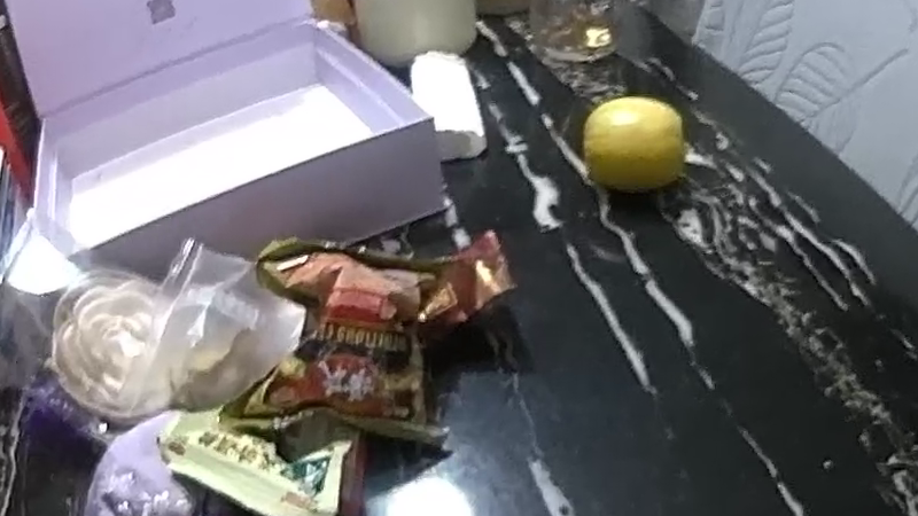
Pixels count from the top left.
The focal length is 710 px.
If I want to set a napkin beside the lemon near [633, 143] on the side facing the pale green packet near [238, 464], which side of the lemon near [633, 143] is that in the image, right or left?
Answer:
Left
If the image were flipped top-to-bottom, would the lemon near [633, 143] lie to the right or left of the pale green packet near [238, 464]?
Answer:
Right
